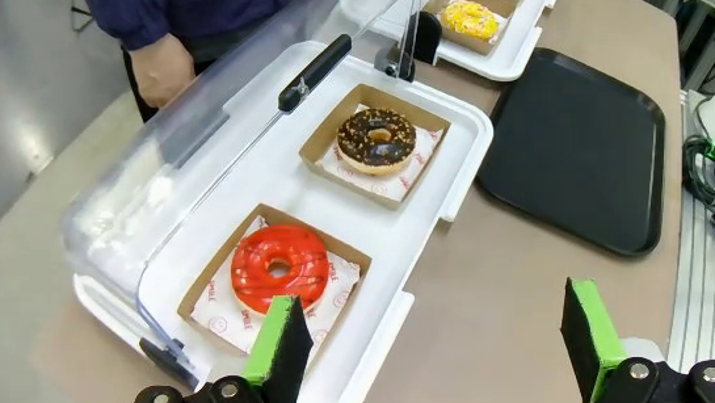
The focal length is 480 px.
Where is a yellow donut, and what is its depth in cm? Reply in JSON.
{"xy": [467, 17], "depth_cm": 73.8}
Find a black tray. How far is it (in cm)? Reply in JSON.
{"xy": [575, 156], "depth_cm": 62.4}
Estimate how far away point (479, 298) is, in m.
0.471
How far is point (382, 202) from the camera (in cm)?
51.1
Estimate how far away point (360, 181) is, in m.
0.532
